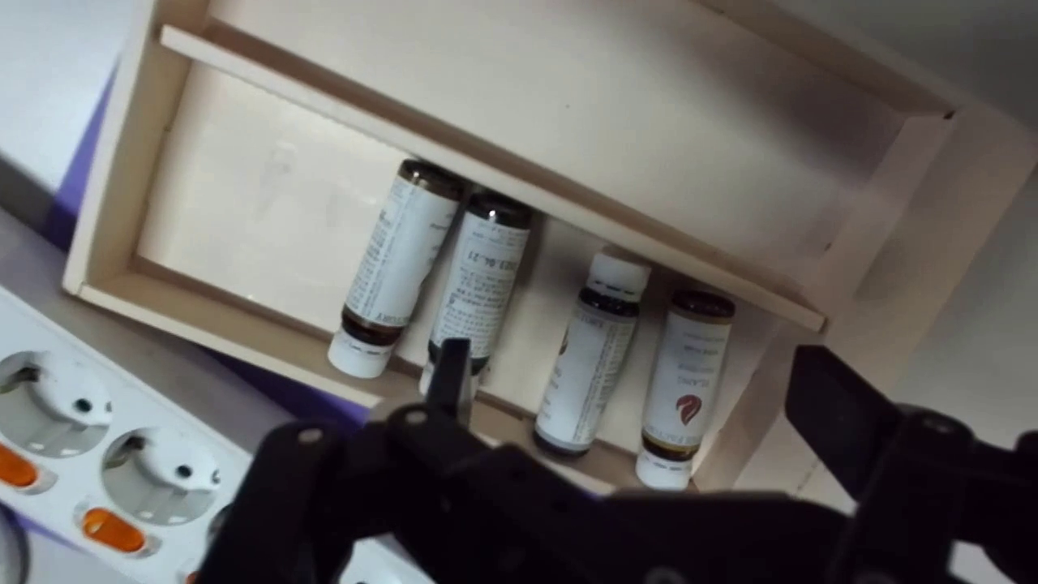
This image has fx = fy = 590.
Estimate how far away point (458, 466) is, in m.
0.09
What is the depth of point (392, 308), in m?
0.21
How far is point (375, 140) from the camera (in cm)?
21.4
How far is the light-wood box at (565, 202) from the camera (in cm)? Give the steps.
Physical size ≈ 28.5 cm
Edge pixels: (127, 45), (924, 332)
Size in the image = √((924 - 127)² + (332 - 45)²) = 847 px
Depth = focal length × physical size / size in the image = 590 × 28.5 / 847 = 19.9 cm
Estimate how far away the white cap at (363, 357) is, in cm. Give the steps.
Physical size ≈ 2.1 cm
Edge pixels: (329, 347), (386, 364)
Size in the image = √((386 - 329)² + (364 - 347)²) = 59 px
Depth = focal length × physical size / size in the image = 590 × 2.1 / 59 = 21.0 cm
